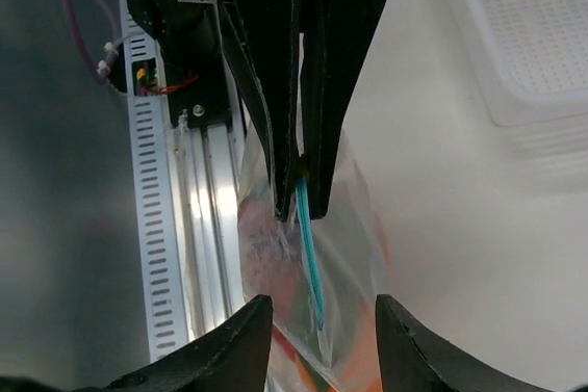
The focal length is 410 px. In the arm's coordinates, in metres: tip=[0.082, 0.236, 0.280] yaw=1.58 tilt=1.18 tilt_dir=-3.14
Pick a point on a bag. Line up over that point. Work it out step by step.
Bag: at (323, 359)
Going straight down, the gripper lands at: (315, 350)
Gap right in the image ≈ 0.002 m
Gap up in the image ≈ -0.017 m
Image right, in the arm's axes = (cos(yaw), sin(yaw)) = (cos(1.58), sin(1.58)) = (-0.009, 1.000)
Image up, in the arm's axes = (-sin(yaw), cos(yaw)) = (-1.000, -0.009)
Move = gap right · image right + gap up · image up = 0.002 · (-0.009, 1.000) + (-0.017) · (-1.000, -0.009) = (0.017, 0.002) m
Target = tip + move = (0.082, 0.236) + (0.017, 0.002) = (0.099, 0.238) m
Distance to move = √(0.017² + 0.002²) = 0.017 m
Lined up to begin with (within 0.02 m)? 0.017 < 0.02, so yes
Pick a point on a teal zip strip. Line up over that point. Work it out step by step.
Teal zip strip: at (302, 186)
Going straight down, the gripper lands at: (315, 350)
Gap right in the image ≈ -0.009 m
Gap up in the image ≈ 0.040 m
Image right, in the arm's axes = (cos(yaw), sin(yaw)) = (cos(1.58), sin(1.58)) = (-0.009, 1.000)
Image up, in the arm's axes = (-sin(yaw), cos(yaw)) = (-1.000, -0.009)
Move = gap right · image right + gap up · image up = -0.009 · (-0.009, 1.000) + 0.040 · (-1.000, -0.009) = (-0.040, -0.009) m
Target = tip + move = (0.082, 0.236) + (-0.040, -0.009) = (0.042, 0.227) m
Distance to move = √((-0.040)² + (-0.009)²) = 0.041 m
Lined up to begin with (within 0.02 m)? 0.041 ≥ 0.02, so no
